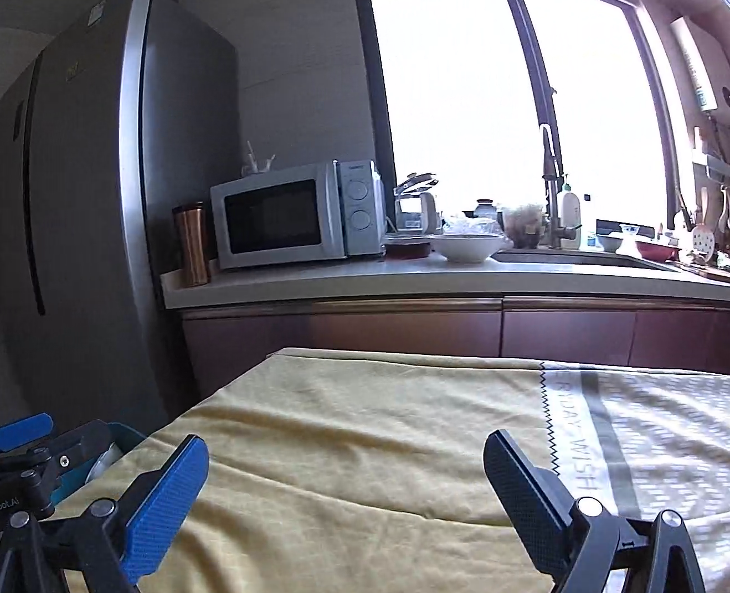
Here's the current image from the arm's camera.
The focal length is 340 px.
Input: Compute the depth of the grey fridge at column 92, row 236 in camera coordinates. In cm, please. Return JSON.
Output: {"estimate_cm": 60.2}
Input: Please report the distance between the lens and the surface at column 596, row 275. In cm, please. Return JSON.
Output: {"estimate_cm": 57.5}
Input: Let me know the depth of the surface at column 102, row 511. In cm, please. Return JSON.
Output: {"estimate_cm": 5.2}
